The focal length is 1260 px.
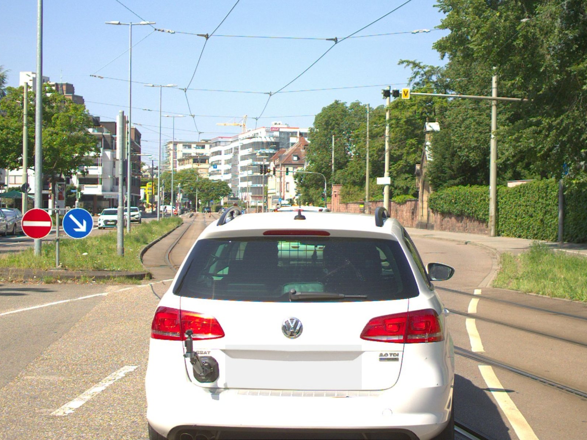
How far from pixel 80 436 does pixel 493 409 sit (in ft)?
9.98

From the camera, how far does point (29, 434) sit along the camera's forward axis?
8.07 meters

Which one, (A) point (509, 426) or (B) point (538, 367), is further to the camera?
(B) point (538, 367)

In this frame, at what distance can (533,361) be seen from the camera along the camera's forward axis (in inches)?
469

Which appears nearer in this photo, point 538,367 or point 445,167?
point 538,367

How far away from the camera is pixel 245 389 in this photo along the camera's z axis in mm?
6242

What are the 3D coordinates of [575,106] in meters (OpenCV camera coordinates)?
(8.70, -3.49, 38.85)

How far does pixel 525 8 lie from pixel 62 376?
30080 millimetres

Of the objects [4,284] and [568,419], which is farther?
[4,284]

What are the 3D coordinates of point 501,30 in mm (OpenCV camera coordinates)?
(6368, -5773, 38438)

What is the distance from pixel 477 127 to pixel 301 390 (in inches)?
2697

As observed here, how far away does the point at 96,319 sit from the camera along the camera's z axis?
16167mm

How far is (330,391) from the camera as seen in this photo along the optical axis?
6.22 metres

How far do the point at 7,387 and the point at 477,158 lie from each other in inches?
2567

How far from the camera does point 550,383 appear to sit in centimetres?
1043

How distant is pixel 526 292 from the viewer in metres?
22.1

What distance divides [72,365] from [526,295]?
11521mm

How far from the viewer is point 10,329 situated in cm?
1431

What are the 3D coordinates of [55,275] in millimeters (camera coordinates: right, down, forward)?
(-4548, 1059, 23973)

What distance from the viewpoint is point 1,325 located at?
48.5ft

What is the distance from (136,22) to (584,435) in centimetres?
5389

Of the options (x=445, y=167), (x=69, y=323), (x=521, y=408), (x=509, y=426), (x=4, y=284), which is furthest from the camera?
(x=445, y=167)

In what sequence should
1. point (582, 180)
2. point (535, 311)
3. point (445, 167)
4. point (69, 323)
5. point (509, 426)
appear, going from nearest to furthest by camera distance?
point (509, 426), point (69, 323), point (535, 311), point (582, 180), point (445, 167)
